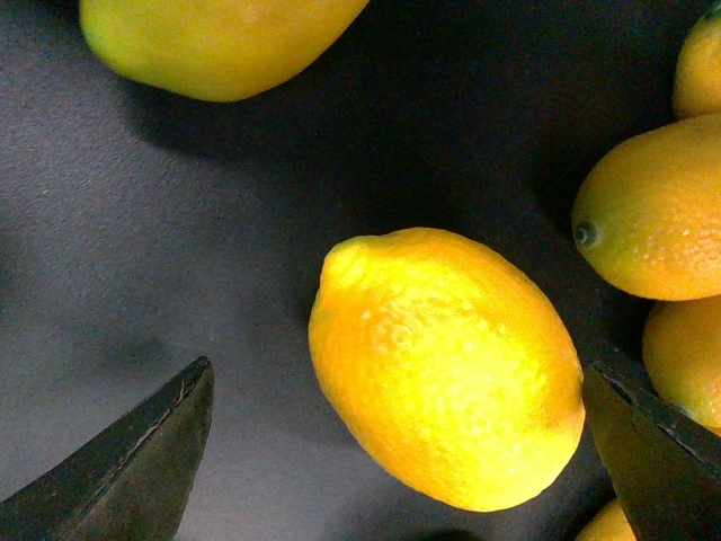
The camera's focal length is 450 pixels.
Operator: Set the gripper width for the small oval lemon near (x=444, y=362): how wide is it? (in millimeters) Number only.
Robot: 77
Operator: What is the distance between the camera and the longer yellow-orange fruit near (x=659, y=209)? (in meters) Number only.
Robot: 0.133
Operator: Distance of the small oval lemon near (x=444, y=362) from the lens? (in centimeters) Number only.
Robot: 9.4
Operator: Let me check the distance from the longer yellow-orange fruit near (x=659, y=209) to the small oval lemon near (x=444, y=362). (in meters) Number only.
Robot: 0.090
